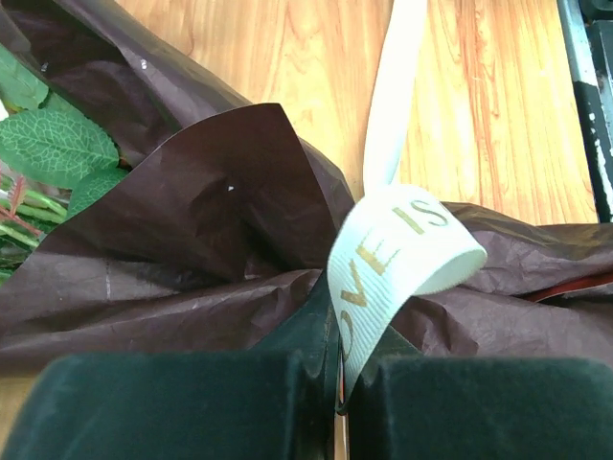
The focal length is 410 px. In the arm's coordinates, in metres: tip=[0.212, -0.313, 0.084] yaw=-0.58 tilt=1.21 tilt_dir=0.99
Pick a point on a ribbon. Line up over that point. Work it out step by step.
Ribbon: at (398, 251)
Where the gripper would land: (343, 285)
Gap right in the picture ~ 0.012 m
Gap up in the picture ~ -0.010 m, ignoring height (the point only appears above the landing spot because of the viewpoint)
Picture right, in the arm's axes = (cos(yaw), sin(yaw)) = (cos(-0.58), sin(-0.58)) = (0.836, -0.548)
Picture up, in the arm's axes = (-sin(yaw), cos(yaw)) = (0.548, 0.836)
Move = gap right * picture right + gap up * picture up = 0.012 * (0.836, -0.548) + (-0.010) * (0.548, 0.836) = (0.005, -0.015) m
Goal = tip + move = (0.212, -0.313) + (0.005, -0.015) = (0.217, -0.328) m
Length of the move = sqrt(0.005**2 + (-0.015)**2) = 0.016 m
Lined up to begin with (within 0.02 m)? 0.016 < 0.02, so yes
